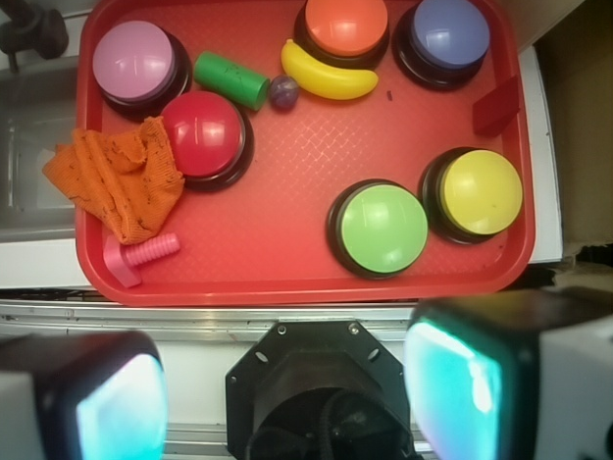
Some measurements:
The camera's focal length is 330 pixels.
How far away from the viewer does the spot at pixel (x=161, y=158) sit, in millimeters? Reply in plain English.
The estimated depth of the spot at pixel (x=161, y=158) from the camera is 250 millimeters.

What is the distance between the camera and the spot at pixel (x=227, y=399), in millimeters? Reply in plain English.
The spot at pixel (x=227, y=399) appears at a camera distance of 256 millimeters.

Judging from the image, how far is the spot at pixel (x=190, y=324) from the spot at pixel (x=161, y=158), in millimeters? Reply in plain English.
distance from the spot at pixel (x=190, y=324) to the spot at pixel (x=161, y=158) is roughly 143 millimeters

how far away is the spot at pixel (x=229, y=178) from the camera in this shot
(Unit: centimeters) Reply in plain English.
The depth of the spot at pixel (x=229, y=178) is 27.8 centimeters.

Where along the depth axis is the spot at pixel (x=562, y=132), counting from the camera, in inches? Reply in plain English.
From where the picture was taken, the spot at pixel (x=562, y=132) is about 12.4 inches away.

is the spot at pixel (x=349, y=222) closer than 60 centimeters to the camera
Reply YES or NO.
YES

